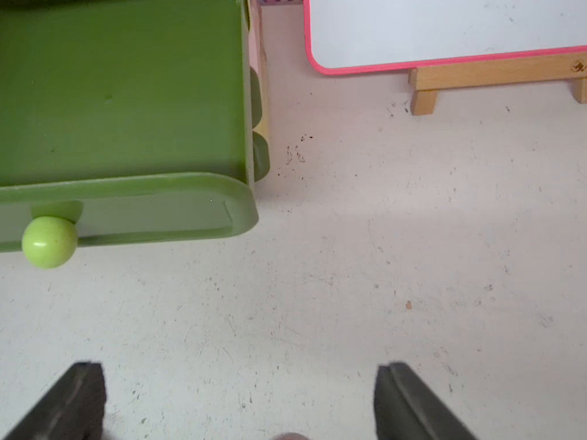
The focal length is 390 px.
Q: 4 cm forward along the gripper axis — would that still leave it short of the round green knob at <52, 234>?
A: yes
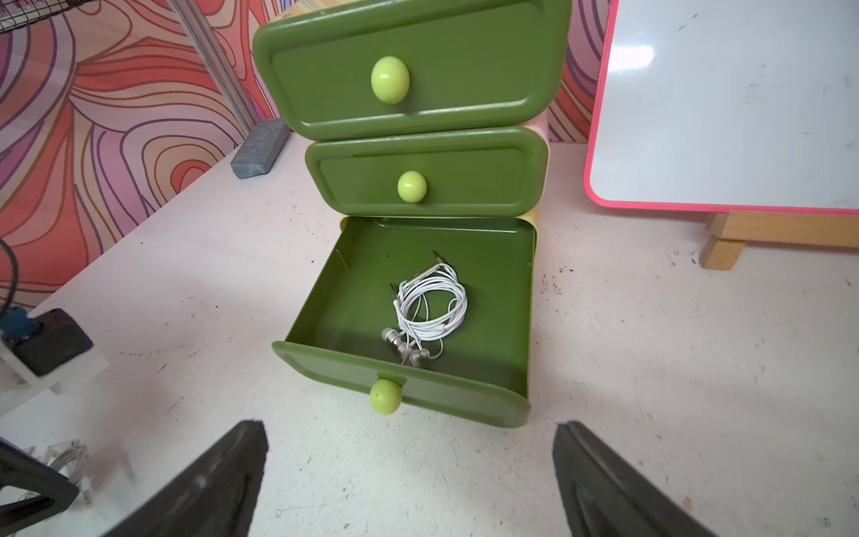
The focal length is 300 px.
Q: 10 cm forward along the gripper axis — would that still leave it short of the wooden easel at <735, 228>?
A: yes
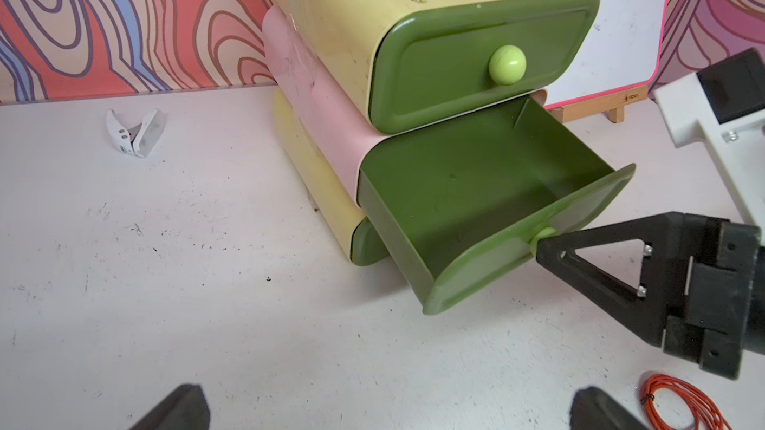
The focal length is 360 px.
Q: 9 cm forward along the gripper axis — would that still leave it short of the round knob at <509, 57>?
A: yes
